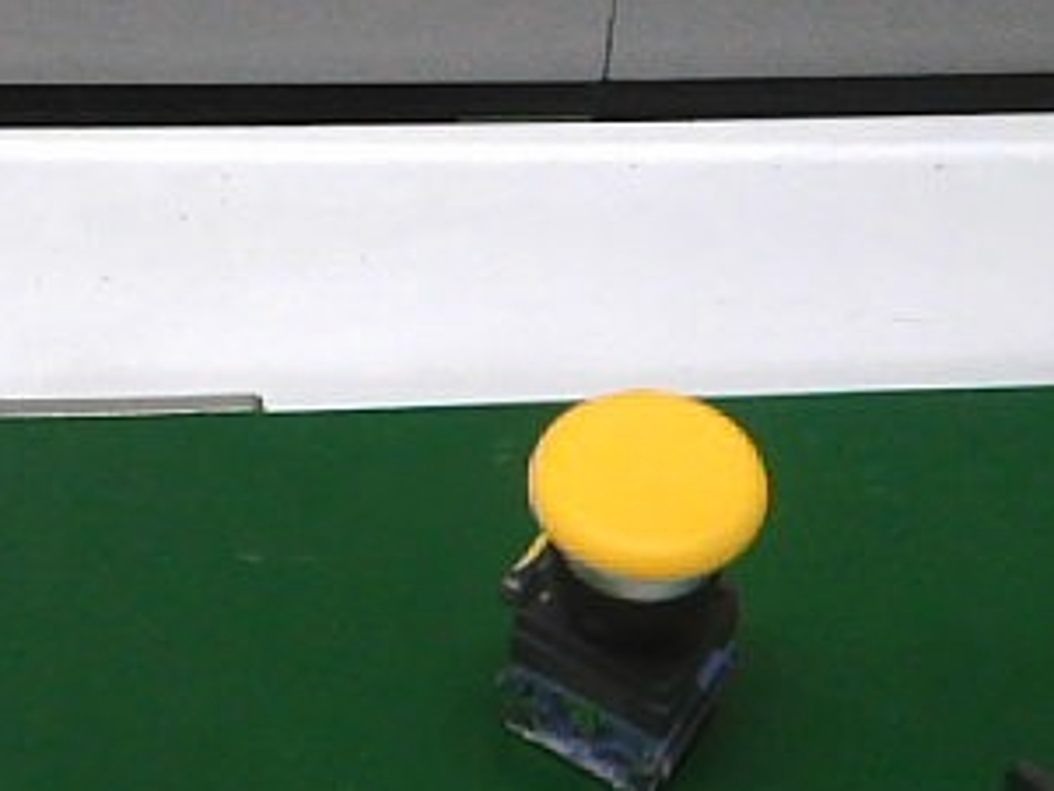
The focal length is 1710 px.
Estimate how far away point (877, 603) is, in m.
0.349
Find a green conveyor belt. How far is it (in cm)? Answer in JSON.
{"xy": [187, 652], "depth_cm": 33.9}
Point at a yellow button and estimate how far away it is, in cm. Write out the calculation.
Location: (649, 481)
Endpoints: (530, 486), (765, 486)
Apparent size = 765 - 530 = 235 px
True size ≈ 3.7 cm
Depth = focal length · true size / apparent size = 1710 · 3.7 / 235 = 26.9 cm
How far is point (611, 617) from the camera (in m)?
0.287
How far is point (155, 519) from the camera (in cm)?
35.8
